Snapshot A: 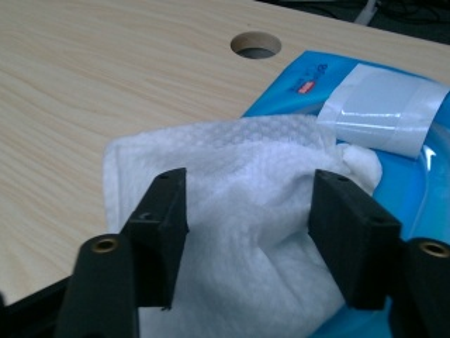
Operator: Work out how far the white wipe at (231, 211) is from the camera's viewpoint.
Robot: 10.6 centimetres
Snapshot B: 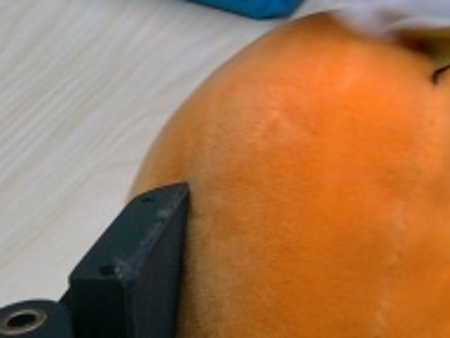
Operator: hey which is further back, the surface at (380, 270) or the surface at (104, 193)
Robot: the surface at (104, 193)
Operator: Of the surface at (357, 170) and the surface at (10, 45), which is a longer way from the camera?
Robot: the surface at (10, 45)
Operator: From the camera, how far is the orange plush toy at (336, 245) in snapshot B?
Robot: 7.7 centimetres
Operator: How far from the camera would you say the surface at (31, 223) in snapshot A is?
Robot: 18.4 centimetres
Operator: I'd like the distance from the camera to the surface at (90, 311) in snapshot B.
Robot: 6.9 centimetres
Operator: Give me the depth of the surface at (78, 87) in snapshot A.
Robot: 26.4 centimetres
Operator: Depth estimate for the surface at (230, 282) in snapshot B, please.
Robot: 8.1 centimetres
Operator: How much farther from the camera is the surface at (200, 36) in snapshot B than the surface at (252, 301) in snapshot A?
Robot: 21.8 centimetres
